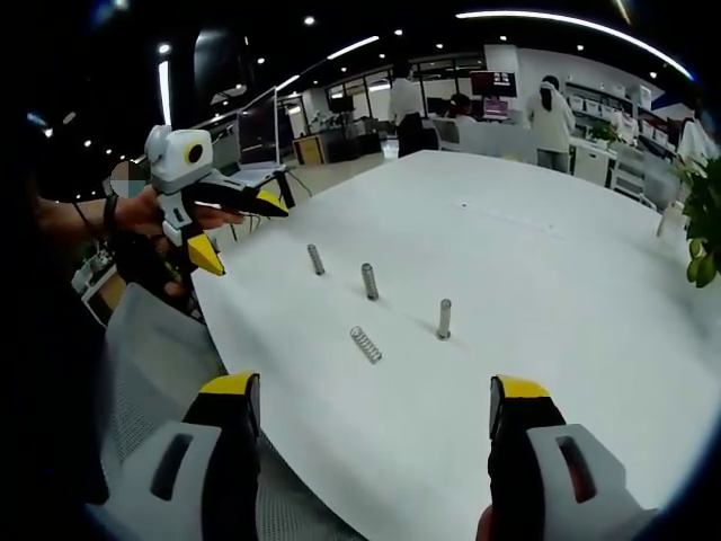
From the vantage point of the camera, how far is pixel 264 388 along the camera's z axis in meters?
0.253

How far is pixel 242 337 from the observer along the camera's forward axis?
0.325 metres

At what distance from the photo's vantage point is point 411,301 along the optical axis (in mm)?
327

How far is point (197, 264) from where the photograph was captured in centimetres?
18.6

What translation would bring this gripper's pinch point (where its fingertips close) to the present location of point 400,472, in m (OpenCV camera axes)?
(0.024, 0.117, 0.035)

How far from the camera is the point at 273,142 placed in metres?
0.543

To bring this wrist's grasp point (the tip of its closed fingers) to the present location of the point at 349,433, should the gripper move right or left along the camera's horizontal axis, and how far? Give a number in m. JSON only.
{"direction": "left", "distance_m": 0.024}

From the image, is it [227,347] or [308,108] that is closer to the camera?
[227,347]

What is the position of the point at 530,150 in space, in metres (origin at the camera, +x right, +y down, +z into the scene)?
(0.870, -0.682, 0.951)

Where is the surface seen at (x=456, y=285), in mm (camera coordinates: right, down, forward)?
(127, 14, 333)

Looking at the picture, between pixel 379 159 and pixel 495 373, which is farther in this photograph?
pixel 379 159

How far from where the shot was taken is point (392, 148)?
4.893 m

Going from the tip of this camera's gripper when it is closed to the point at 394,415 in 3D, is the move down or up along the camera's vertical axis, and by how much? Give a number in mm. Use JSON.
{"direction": "down", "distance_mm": 78}

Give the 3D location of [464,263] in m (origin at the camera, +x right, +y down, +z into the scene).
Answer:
(0.155, -0.021, 0.369)

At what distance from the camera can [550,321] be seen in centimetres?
24.6

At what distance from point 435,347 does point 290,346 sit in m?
0.188

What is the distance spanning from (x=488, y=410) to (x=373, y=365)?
0.453ft

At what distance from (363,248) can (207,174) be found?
0.305m

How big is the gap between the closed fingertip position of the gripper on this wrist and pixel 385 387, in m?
0.126

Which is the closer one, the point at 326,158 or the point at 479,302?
the point at 479,302

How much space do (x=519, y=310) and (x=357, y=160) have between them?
192.04 inches

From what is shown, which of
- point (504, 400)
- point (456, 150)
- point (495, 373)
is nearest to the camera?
point (504, 400)

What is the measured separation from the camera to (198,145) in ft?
0.604

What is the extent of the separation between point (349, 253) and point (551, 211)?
1.669ft

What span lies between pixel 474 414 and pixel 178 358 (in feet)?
1.266

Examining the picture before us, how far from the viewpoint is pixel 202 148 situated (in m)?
0.192

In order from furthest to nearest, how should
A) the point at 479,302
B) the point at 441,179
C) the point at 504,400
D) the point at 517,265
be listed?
the point at 441,179
the point at 517,265
the point at 479,302
the point at 504,400
